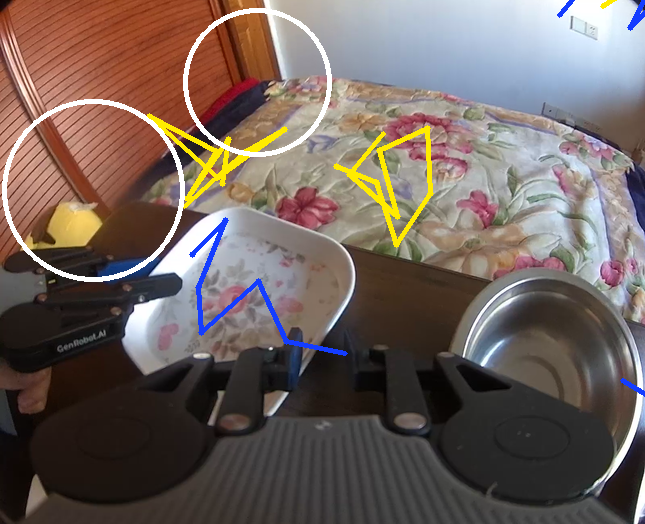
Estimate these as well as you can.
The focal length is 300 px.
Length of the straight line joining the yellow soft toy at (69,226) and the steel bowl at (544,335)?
approximately 77.1 centimeters
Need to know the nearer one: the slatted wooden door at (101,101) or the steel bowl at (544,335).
the steel bowl
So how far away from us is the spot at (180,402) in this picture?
approximately 5.9 centimeters
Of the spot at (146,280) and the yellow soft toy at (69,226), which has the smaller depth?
the spot at (146,280)
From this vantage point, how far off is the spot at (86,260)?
approximately 17.2 centimeters
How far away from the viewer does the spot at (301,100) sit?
approximately 95.4 centimeters
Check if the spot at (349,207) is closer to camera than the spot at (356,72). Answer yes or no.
yes
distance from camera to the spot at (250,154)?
approximately 77.4 centimeters
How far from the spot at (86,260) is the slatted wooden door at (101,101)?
approximately 71.0 centimeters
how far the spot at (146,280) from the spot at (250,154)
approximately 67.1 centimeters
